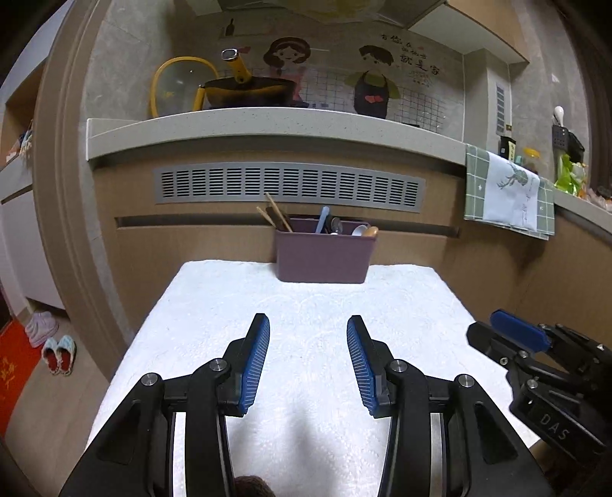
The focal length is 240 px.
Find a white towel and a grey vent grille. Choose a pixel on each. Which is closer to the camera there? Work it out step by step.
White towel: pixel (214, 306), depth ≈ 36.6 cm
Grey vent grille: pixel (289, 185), depth ≈ 44.4 cm
Comparison: 36.6 < 44.4
Closer to the camera: white towel
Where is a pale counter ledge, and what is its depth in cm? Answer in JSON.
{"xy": [268, 126], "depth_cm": 37.0}
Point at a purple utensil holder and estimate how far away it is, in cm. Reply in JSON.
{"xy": [323, 260], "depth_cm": 43.4}
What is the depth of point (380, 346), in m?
0.093
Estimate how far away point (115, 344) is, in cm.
46.7
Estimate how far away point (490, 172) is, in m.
0.423
